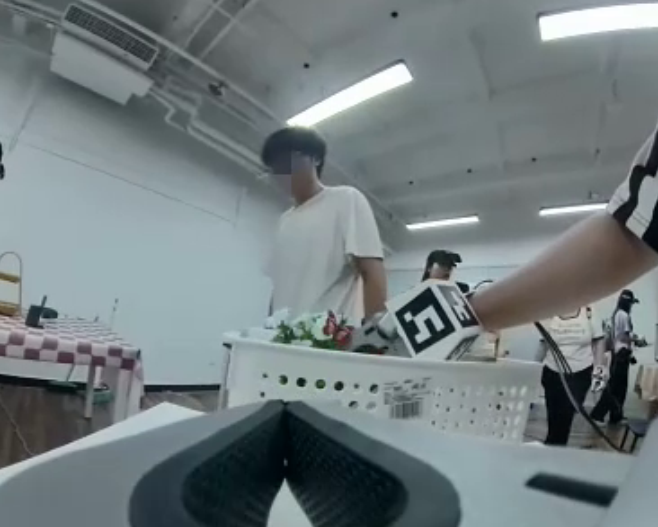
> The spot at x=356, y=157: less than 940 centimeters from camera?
yes
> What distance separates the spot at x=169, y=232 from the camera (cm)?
About 260.2 centimeters.
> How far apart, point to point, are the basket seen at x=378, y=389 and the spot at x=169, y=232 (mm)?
Roughly 2989 millimeters in a straight line.
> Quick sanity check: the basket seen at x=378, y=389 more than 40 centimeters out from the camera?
no
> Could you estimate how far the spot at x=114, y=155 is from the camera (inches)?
It's roughly 82.0 inches from the lens.
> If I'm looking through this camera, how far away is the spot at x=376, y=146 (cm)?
The depth is 396.5 centimeters.
